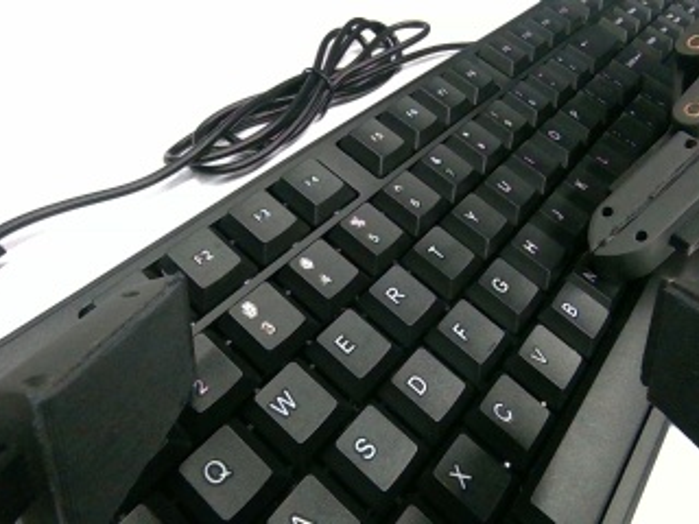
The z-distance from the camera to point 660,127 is 0.184 m.
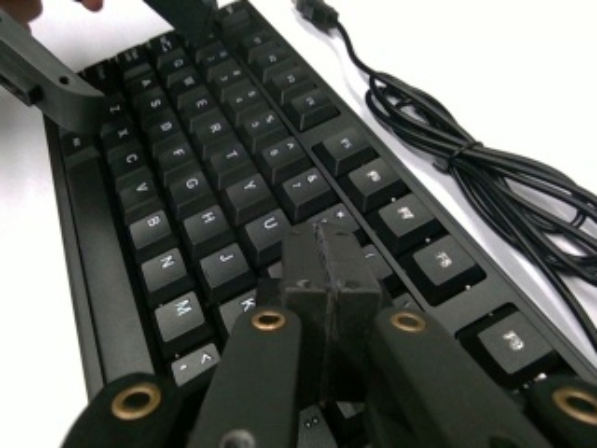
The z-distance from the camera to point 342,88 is 0.207 m.
